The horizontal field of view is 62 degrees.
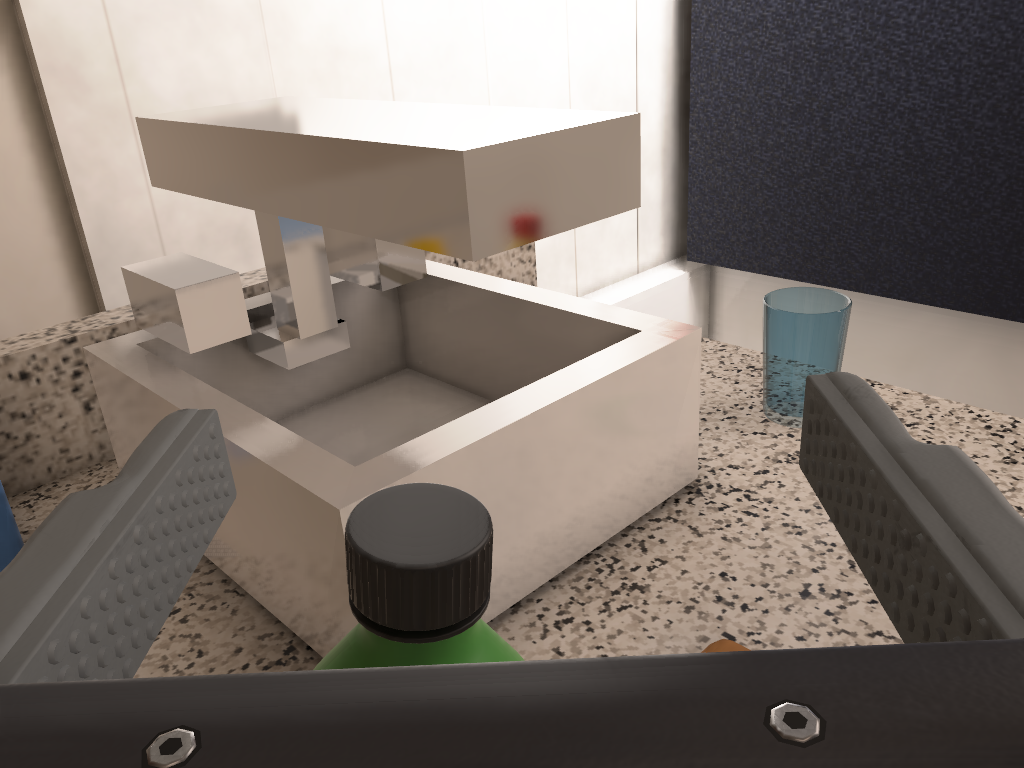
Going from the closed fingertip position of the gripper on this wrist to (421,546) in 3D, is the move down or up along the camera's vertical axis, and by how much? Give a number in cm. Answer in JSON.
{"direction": "down", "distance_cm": 2.6}

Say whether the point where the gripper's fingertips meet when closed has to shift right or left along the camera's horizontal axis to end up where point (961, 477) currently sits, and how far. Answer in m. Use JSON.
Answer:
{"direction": "right", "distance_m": 0.064}

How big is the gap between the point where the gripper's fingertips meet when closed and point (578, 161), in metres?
0.202

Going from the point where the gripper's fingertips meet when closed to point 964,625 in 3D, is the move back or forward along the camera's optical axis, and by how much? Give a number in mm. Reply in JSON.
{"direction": "back", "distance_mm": 63}

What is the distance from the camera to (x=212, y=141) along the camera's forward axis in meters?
0.430

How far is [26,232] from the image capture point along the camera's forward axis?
1.119 m

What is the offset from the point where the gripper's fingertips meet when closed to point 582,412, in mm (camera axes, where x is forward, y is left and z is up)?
(284, -38, -5)

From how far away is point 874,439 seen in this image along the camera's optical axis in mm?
133

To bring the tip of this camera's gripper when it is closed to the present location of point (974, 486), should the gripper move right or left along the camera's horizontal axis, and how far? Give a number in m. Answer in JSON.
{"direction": "right", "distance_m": 0.065}

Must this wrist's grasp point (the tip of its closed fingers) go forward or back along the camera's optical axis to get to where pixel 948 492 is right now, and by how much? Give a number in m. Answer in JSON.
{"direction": "back", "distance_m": 0.047}

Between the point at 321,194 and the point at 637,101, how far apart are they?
1.633 m

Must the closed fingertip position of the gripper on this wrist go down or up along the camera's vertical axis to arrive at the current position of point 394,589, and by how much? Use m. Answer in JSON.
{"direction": "down", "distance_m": 0.034}

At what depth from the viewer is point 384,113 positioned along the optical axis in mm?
420

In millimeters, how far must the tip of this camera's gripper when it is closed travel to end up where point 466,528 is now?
39

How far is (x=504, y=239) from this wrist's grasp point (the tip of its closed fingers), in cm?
17.0

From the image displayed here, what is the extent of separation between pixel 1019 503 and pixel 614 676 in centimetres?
53.1

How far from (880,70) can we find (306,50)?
3.363 feet

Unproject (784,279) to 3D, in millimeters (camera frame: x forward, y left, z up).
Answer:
(1945, -628, 241)

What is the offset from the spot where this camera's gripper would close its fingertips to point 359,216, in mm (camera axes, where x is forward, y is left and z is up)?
(192, 64, 81)

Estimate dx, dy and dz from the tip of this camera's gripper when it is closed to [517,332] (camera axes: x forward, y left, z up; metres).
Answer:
(0.432, -0.004, 0.047)
